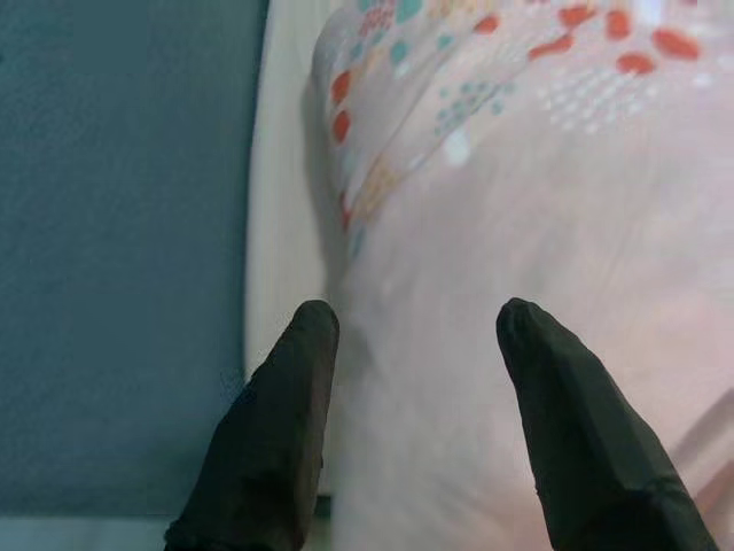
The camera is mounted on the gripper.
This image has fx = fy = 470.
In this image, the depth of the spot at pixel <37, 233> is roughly 27.2 cm.
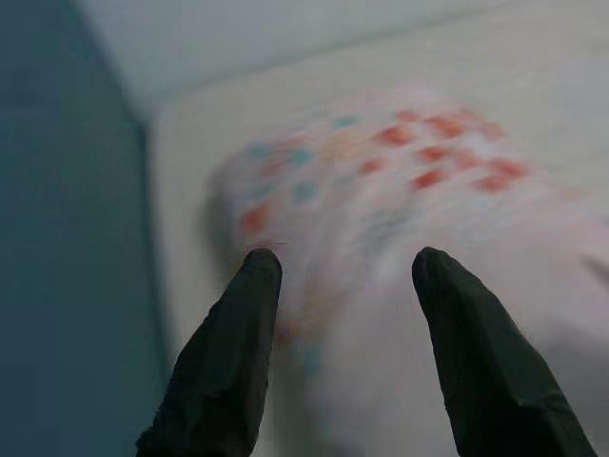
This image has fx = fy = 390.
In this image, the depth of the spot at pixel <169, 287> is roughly 51.1 cm.
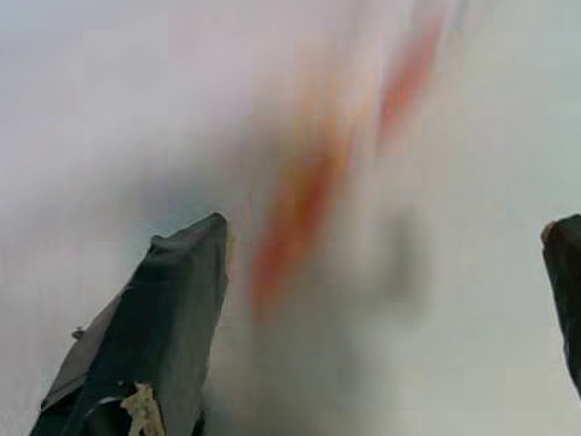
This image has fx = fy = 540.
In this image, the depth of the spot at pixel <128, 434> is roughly 7.0 cm.
